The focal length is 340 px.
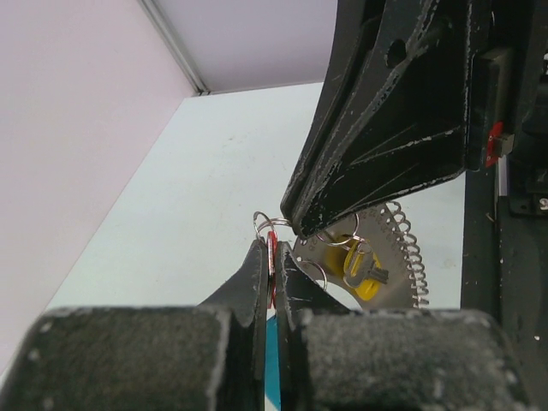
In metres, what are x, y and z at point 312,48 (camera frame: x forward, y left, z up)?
(0.785, -0.085, 0.376)

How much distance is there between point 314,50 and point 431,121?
723mm

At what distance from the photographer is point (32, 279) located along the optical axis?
0.62 meters

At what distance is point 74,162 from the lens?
68.4 centimetres

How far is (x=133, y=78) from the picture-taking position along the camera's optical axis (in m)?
0.80

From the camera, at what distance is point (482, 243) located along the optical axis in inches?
16.91

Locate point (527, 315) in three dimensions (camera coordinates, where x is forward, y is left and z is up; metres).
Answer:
(0.361, -0.274, -0.117)

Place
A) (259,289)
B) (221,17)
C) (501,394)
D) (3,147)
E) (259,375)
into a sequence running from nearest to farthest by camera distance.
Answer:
(501,394) → (259,375) → (259,289) → (3,147) → (221,17)

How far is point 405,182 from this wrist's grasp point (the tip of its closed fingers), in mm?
70

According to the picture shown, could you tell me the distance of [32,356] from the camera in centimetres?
3.2

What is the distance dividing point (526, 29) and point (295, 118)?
622 mm

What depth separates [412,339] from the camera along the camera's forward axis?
0.03m

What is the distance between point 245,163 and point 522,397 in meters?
0.68

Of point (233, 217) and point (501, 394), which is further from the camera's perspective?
point (233, 217)

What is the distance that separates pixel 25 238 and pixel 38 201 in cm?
7.2

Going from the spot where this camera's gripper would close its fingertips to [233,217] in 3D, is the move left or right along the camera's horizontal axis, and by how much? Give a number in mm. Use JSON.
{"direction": "left", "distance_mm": 78}

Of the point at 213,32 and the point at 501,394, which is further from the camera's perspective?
the point at 213,32

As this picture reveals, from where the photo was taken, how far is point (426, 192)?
499mm

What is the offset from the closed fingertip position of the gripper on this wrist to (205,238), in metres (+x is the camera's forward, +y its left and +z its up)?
(0.456, 0.127, -0.037)

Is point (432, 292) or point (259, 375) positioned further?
point (432, 292)

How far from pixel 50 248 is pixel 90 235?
84mm

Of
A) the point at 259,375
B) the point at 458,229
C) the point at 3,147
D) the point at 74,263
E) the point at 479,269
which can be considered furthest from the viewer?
the point at 74,263

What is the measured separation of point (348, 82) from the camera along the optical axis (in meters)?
0.14

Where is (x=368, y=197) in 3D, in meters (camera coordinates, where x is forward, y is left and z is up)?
(0.159, -0.043, 0.005)

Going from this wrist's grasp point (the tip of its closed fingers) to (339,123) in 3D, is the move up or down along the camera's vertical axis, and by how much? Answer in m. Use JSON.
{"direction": "up", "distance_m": 0.053}

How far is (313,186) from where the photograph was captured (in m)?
0.15

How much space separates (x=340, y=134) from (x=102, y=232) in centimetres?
71.8
